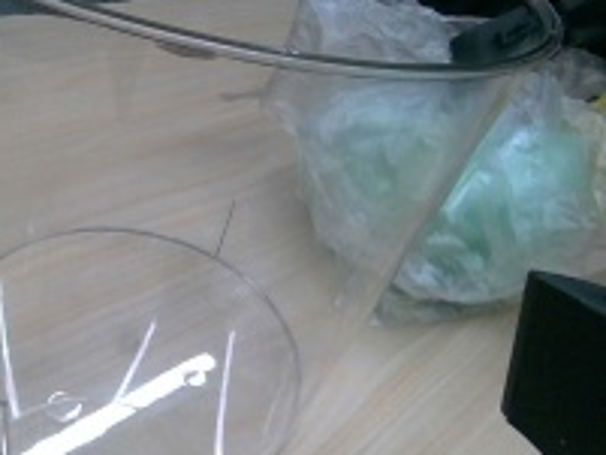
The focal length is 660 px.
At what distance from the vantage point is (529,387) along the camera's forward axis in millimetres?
102

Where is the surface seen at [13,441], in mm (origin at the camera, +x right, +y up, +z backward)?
(-77, -57, -162)

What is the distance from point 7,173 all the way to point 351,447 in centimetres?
17.9

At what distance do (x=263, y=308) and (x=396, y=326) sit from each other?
0.183 metres

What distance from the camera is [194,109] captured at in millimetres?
106

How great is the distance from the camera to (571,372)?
9.3 centimetres

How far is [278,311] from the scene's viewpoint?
14.3cm

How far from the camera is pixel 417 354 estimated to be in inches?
11.97

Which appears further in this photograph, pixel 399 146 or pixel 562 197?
pixel 562 197

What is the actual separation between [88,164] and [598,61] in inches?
11.50

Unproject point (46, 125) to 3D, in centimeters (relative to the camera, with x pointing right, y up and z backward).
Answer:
(-4.4, 1.8, -10.8)

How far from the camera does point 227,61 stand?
0.101 meters

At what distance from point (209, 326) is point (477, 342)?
0.696ft

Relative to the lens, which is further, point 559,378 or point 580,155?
point 580,155

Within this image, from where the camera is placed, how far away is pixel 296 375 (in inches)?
6.54

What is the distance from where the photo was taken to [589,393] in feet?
0.297

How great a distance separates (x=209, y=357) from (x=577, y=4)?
26.3cm

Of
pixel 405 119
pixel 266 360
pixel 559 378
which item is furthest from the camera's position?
pixel 266 360

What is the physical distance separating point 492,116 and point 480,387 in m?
0.191

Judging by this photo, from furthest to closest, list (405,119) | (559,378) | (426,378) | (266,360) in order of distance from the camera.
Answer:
(426,378), (266,360), (405,119), (559,378)

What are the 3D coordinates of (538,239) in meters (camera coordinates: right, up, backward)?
(0.097, -0.006, -0.304)

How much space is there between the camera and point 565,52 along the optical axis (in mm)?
336

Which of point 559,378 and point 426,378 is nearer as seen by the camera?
point 559,378
